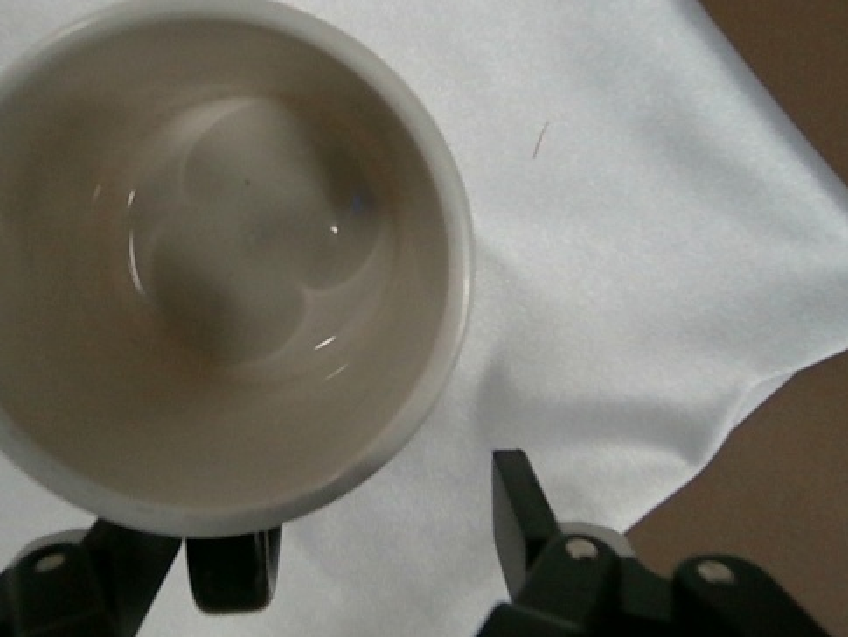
In this wrist-cam shot, is the white cloth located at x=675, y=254 on the left or the right side of the fingers?
Options: left | right
right
Tell me the along-axis distance from the gripper's tips to the white cloth.
Options: 47 mm | 11 mm | 96 mm | 23 mm
47 mm
